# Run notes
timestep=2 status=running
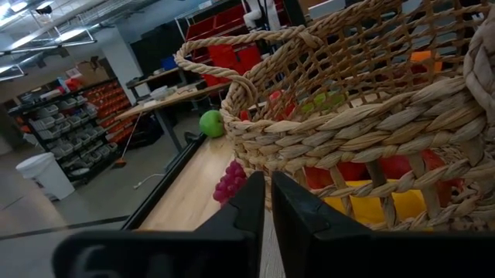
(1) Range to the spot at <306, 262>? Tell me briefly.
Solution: Around 6.6cm.
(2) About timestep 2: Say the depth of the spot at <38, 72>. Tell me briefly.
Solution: Close to 449.2cm.
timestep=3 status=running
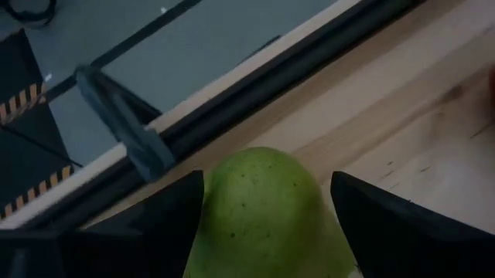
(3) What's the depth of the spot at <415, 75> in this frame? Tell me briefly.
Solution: 16.7cm from the camera.
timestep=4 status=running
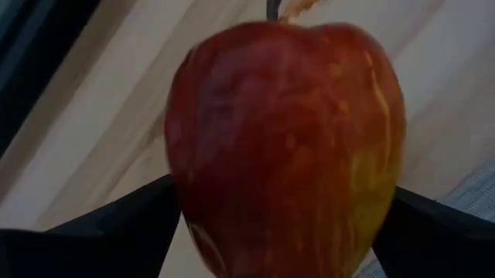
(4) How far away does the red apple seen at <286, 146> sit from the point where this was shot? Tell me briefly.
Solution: Roughly 6.2cm.
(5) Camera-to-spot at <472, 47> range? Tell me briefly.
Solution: Roughly 10.5cm.
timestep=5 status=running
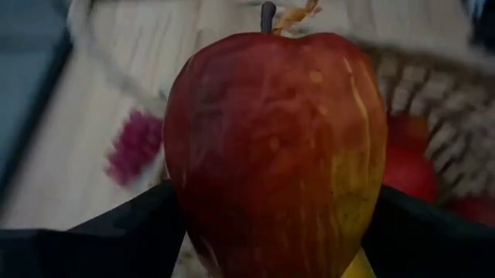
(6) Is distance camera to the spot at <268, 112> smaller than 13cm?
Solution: Yes.
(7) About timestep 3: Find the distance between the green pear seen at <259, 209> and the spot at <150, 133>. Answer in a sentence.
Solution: I'd say 10.4cm.
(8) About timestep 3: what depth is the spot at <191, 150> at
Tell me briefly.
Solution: Looks like 17.6cm.
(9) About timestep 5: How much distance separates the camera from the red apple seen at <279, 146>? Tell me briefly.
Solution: Close to 6.3cm.
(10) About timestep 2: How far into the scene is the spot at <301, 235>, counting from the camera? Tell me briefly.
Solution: 6.9cm.
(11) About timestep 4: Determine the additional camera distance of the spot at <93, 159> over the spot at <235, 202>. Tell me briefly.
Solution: Estimated 6.7cm.
